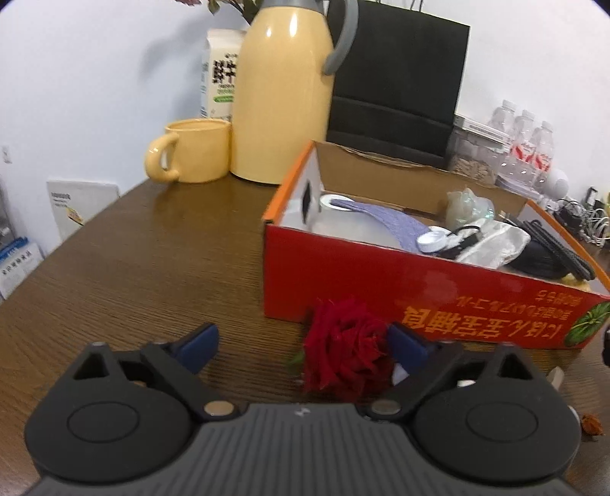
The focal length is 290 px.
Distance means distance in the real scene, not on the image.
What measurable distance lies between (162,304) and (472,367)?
0.622 feet

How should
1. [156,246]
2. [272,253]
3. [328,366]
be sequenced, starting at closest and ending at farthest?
1. [328,366]
2. [272,253]
3. [156,246]

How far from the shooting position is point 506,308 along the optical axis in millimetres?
152

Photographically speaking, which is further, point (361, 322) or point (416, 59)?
point (416, 59)

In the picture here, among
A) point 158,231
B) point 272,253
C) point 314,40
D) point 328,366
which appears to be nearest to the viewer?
point 328,366

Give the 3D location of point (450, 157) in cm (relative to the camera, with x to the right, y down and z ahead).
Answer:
(27.6, -18.3, 46.1)

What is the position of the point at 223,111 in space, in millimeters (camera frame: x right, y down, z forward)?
(-130, -234, 411)

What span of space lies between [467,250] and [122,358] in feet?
0.81

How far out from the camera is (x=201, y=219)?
0.943 feet

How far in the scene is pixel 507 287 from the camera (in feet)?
0.47

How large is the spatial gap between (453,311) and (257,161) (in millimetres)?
303

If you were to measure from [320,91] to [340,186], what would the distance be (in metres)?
0.13

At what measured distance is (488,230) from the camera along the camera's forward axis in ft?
0.71

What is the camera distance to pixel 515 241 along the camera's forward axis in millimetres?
176

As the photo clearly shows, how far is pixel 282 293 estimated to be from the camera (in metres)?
0.17

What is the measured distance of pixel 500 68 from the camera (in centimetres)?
41.6

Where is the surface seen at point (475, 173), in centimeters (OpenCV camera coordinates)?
(32.0, -15.2, 44.7)

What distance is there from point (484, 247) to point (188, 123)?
42.1cm

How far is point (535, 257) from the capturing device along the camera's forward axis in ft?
0.55

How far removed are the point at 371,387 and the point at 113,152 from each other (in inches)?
33.98

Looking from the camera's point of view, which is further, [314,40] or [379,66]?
[379,66]

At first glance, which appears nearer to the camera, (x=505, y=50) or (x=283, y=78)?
(x=283, y=78)

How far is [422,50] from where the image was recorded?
0.36 m
